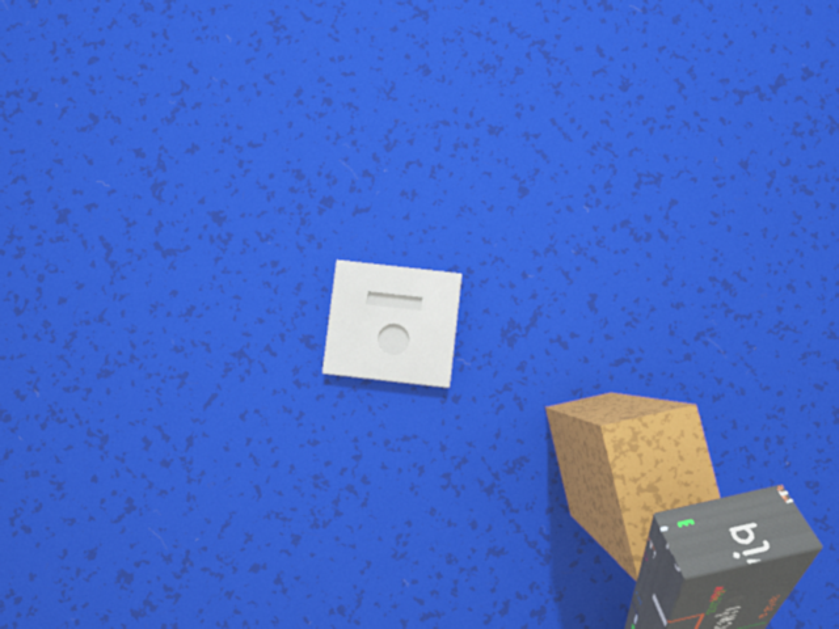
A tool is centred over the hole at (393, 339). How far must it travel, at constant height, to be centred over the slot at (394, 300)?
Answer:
2.3 centimetres
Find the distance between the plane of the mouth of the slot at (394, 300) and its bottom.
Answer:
0.4 centimetres
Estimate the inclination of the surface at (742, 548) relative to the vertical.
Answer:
49°
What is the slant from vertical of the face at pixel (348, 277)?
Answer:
90°
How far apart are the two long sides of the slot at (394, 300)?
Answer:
0.8 centimetres
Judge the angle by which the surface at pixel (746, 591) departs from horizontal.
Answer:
49°
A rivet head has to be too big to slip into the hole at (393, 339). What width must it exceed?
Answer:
1.9 centimetres
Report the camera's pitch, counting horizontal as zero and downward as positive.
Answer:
85°
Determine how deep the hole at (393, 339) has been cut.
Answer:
0.4 centimetres
